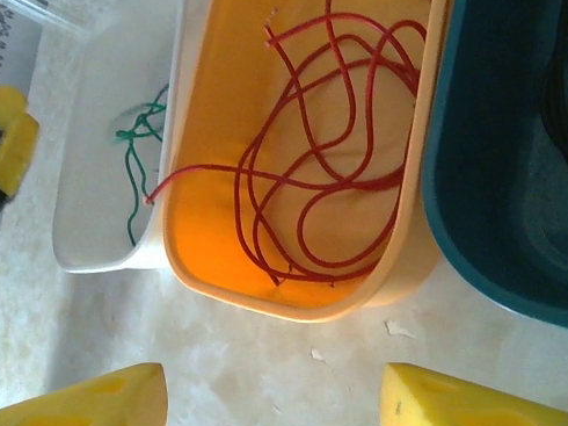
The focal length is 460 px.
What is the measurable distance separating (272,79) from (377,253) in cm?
15.1

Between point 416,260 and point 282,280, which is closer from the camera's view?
point 416,260

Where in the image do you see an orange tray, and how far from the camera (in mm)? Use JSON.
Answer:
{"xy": [203, 245], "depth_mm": 280}

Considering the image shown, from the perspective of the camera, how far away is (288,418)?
0.27m

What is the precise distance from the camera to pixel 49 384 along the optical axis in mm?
467

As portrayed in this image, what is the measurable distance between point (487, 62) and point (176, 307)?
0.27 meters

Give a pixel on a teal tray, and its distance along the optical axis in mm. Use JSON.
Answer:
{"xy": [502, 219], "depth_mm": 201}

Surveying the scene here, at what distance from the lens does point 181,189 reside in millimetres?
283

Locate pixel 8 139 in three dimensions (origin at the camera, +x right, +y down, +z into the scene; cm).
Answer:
(-17.0, -4.5, 27.4)

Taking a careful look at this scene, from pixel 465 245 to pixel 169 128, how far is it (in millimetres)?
201

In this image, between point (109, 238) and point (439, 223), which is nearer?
point (439, 223)

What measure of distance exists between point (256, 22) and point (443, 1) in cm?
16.2

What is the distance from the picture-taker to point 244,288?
24.7cm

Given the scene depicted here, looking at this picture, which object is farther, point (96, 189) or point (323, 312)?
point (96, 189)

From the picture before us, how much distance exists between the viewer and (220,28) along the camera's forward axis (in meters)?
0.29

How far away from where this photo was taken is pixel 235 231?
0.30 metres

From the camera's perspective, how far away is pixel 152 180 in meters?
0.41

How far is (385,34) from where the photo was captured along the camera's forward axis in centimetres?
26.7

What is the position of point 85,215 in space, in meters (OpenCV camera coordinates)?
(-0.176, 0.002, 0.398)
